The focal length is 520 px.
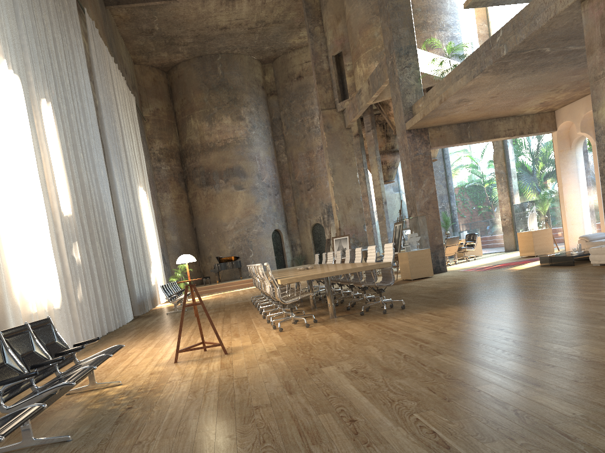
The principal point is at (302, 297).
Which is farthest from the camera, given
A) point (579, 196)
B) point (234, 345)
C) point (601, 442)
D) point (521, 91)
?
point (579, 196)

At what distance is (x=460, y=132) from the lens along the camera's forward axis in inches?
543

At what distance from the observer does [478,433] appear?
2.68 metres

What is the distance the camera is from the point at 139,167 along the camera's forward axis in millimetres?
19730

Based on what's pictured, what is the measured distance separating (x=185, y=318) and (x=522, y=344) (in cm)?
923

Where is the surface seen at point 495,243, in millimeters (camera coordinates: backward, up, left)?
(-35048, 3603, -13021)

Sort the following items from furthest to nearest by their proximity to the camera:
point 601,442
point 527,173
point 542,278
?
point 527,173, point 542,278, point 601,442

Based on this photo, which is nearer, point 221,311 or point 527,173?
point 221,311

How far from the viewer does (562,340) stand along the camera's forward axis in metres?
4.36

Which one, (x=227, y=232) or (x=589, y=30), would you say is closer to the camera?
(x=589, y=30)

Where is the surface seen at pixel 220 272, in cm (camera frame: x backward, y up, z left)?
(-2682, 123, 426)

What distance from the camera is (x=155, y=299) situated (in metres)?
18.1

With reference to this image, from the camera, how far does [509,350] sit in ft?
14.2

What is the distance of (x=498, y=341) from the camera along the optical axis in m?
4.69

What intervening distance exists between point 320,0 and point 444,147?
9999 millimetres

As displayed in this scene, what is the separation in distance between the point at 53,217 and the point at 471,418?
7898 millimetres

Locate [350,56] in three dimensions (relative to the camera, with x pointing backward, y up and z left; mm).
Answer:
(-19353, 8970, -1795)

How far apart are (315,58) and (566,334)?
18347mm

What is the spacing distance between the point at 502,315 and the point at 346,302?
448 cm

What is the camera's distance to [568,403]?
114 inches

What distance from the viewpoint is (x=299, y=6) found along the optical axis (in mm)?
22216

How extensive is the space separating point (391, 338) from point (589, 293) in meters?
2.87

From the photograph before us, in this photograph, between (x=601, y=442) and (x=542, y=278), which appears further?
(x=542, y=278)
